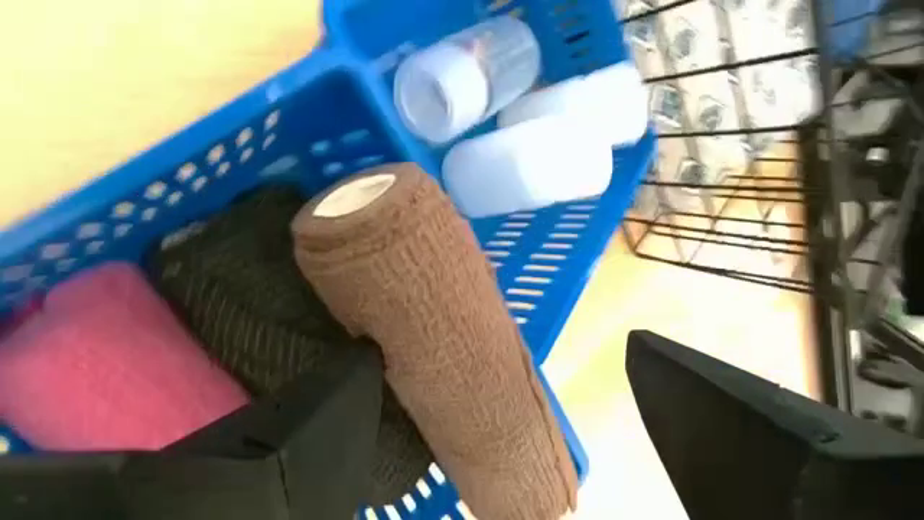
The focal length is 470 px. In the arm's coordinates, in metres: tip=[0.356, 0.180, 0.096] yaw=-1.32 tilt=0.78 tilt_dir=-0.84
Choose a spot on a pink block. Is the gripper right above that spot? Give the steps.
Pink block: pixel (100, 367)
Where the gripper would land: (506, 345)
Offset right in the image ≈ -0.073 m
Offset up in the image ≈ -0.009 m
Image right, in the arm's axes = (cos(yaw), sin(yaw)) = (cos(-1.32), sin(-1.32)) = (0.248, -0.969)
Image up, in the arm's axes = (-sin(yaw), cos(yaw)) = (0.969, 0.248)
Move = offset right · image right + offset up · image up = -0.073 · (0.248, -0.969) + (-0.009) · (0.969, 0.248) = (-0.027, 0.069) m
New position = tip + move = (0.356, 0.180) + (-0.027, 0.069) = (0.329, 0.249) m
Length of the move = √((-0.027)² + 0.069²) = 0.074 m
Lined up (within 0.02 m)? 0.074 ≥ 0.02, so no
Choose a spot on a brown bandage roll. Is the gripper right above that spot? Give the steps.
Brown bandage roll: pixel (432, 347)
Where the gripper would land: (506, 345)
Offset right in the image ≈ -0.019 m
Offset up in the image ≈ 0.002 m
Image right, in the arm's axes = (cos(yaw), sin(yaw)) = (cos(-1.32), sin(-1.32)) = (0.248, -0.969)
Image up, in the arm's axes = (-sin(yaw), cos(yaw)) = (0.969, 0.248)
Move = offset right · image right + offset up · image up = -0.019 · (0.248, -0.969) + 0.002 · (0.969, 0.248) = (-0.003, 0.019) m
New position = tip + move = (0.356, 0.180) + (-0.003, 0.019) = (0.353, 0.199) m
Length of the move = √((-0.003)² + 0.019²) = 0.019 m
Lined up (within 0.02 m)? 0.019 < 0.02, so yes
